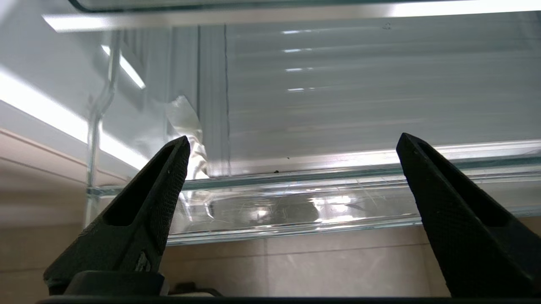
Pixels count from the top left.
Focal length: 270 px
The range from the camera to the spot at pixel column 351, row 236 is 106 centimetres.
